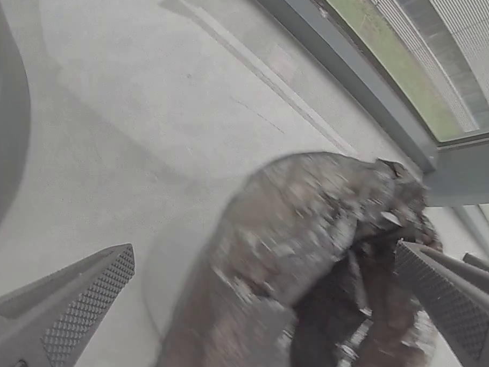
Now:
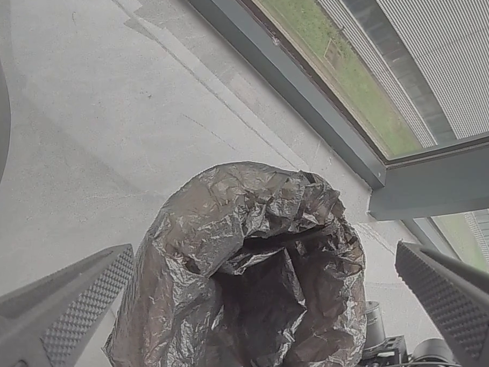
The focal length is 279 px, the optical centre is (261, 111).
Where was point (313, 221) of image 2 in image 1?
[394, 222]
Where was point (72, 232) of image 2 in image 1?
[107, 232]
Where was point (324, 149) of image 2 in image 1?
[376, 130]
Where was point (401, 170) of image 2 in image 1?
[452, 153]
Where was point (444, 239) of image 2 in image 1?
out of view
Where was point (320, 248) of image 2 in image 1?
[392, 249]
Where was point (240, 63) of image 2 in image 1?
[285, 37]
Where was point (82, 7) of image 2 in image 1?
out of view
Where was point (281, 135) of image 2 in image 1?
[331, 116]
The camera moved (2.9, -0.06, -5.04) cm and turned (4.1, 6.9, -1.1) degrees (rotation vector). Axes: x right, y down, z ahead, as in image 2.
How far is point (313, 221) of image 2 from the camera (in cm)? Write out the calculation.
Same point in image 1: (394, 222)
Lens distortion: too large to triangulate
Depth by eye ~ 25.0 cm
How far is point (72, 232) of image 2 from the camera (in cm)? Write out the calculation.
Same point in image 1: (107, 232)
Lens distortion: too large to triangulate
Depth by eye ~ 29.9 cm
